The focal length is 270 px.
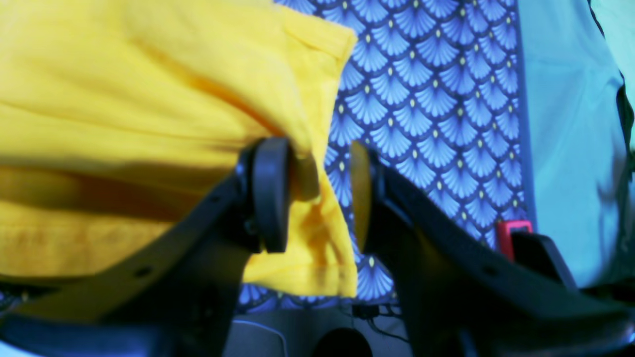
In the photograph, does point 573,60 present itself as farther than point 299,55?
Yes

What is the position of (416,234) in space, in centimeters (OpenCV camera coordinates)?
(2.7, 1.5, 7.4)

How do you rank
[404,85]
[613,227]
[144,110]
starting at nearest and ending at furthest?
[144,110]
[404,85]
[613,227]

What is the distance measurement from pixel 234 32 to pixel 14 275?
0.446 feet

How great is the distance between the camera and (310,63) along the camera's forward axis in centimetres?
16.3

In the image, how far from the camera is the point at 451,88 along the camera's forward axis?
214mm

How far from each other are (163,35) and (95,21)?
34 millimetres

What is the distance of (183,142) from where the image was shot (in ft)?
0.40

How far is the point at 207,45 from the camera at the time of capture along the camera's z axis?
130mm

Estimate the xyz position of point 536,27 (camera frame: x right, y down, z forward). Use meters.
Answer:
(0.215, -0.149, 0.264)

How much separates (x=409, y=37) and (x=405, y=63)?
0.02 m

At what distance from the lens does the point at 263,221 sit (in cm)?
8.7

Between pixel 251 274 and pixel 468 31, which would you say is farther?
pixel 468 31

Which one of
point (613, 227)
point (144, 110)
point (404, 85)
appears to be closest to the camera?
point (144, 110)

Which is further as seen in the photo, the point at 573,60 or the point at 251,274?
the point at 573,60

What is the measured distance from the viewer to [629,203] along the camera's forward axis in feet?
0.96

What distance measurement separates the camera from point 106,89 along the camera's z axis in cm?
12.6

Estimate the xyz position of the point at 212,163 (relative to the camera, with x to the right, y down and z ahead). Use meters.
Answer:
(-0.047, -0.007, 0.120)

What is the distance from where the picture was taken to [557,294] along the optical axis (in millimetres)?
49

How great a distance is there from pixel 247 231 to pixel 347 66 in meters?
0.14

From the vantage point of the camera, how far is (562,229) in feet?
0.80

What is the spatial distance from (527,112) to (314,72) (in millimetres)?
206

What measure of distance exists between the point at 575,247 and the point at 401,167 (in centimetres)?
20.1
